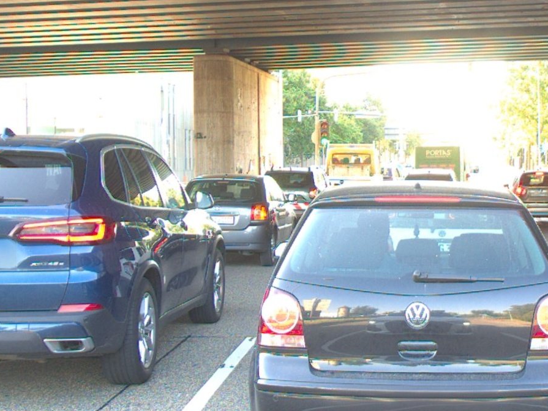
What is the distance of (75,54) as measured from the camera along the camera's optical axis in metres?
32.7

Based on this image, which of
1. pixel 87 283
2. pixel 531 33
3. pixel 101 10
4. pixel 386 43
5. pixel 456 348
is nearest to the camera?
pixel 456 348

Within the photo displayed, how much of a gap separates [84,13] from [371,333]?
20.7 m

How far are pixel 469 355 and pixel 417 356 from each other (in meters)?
0.23

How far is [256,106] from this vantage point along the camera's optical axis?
112ft

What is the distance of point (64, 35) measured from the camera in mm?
28597

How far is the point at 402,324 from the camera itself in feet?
14.1

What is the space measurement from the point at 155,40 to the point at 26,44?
410 centimetres

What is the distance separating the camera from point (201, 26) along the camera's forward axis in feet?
86.0

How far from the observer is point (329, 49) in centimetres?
3172

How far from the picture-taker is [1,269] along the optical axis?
6498mm

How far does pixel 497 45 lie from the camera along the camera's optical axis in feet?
99.4

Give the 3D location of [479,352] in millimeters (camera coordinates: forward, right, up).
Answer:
(4318, 902, -620)

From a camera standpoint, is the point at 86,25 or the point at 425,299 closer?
the point at 425,299

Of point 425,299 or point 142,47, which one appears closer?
point 425,299

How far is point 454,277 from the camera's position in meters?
4.31

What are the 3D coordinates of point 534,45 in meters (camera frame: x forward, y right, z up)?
(30.70, 8.29, 4.88)

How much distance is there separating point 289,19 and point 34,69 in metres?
16.4

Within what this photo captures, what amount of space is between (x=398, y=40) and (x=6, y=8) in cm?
1145

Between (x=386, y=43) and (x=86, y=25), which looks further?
(x=386, y=43)

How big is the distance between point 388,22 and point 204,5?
534 centimetres

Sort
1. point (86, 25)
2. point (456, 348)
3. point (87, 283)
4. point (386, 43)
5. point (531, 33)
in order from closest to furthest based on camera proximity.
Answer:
point (456, 348) < point (87, 283) < point (86, 25) < point (531, 33) < point (386, 43)

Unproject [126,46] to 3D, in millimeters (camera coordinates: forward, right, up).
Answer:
(32313, -4690, 4845)
